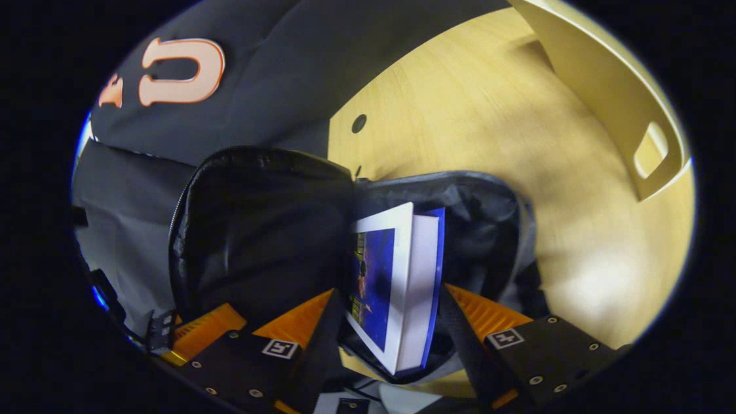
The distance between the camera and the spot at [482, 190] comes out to 19.5 cm.
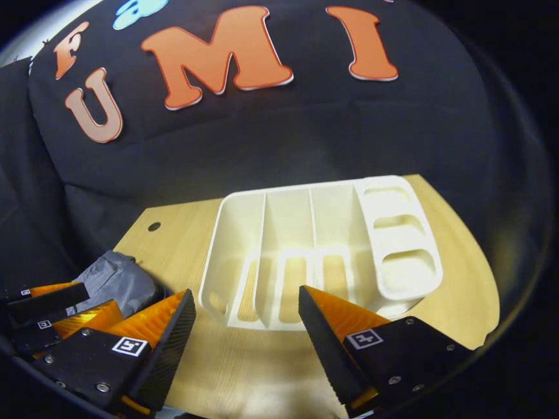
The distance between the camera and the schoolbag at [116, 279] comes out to 39.2 cm.
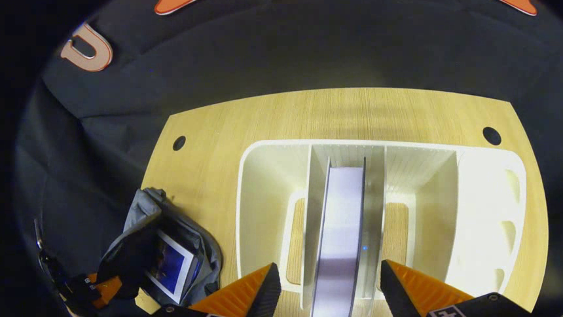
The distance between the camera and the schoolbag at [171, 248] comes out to 40.7 cm.
